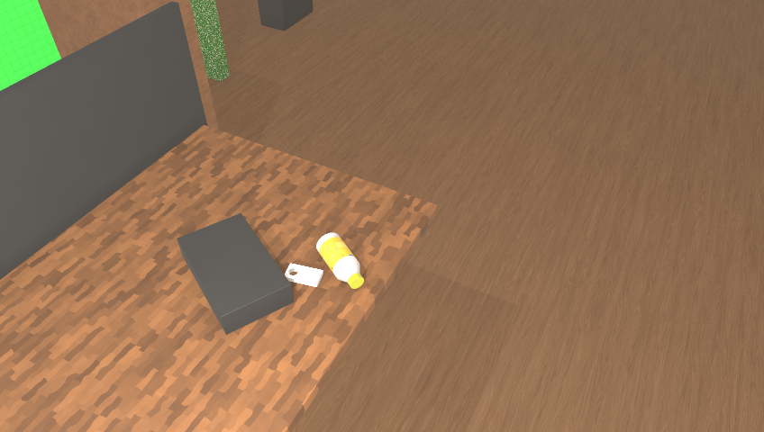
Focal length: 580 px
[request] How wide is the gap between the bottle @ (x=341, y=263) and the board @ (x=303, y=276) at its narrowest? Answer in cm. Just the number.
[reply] 1.4
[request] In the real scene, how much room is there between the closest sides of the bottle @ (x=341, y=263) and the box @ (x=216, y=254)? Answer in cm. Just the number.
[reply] 9.4
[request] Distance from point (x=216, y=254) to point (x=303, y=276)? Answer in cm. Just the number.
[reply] 17.7
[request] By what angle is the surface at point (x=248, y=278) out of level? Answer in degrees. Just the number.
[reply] 0
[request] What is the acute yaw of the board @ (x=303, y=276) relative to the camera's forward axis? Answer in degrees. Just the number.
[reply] 75
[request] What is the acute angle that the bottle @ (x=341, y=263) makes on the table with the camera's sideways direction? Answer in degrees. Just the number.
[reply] 59
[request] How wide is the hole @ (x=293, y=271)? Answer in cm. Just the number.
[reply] 1.9
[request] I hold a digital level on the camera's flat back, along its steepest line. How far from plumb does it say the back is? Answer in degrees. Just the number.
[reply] 43
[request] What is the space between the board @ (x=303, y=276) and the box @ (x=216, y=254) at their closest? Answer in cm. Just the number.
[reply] 0.9
